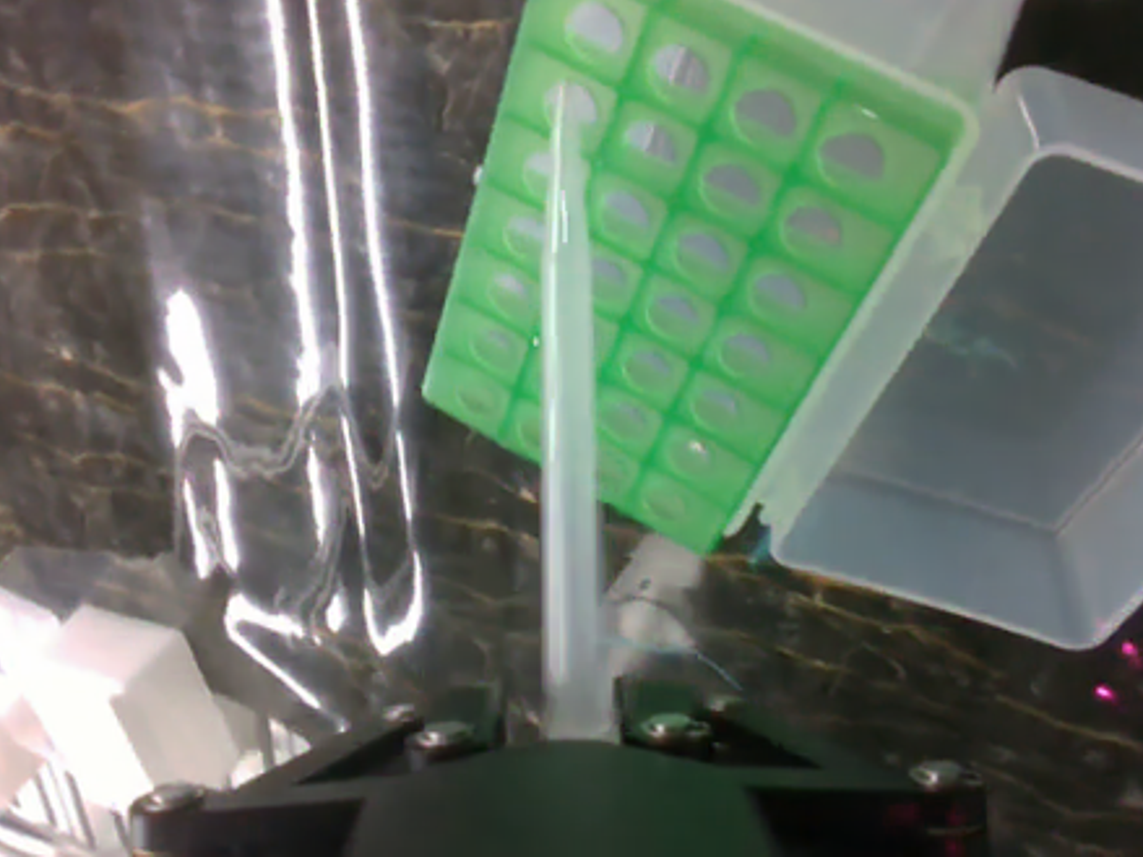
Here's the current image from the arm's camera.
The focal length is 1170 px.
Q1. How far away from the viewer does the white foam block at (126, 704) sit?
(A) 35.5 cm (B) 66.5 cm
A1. (B)

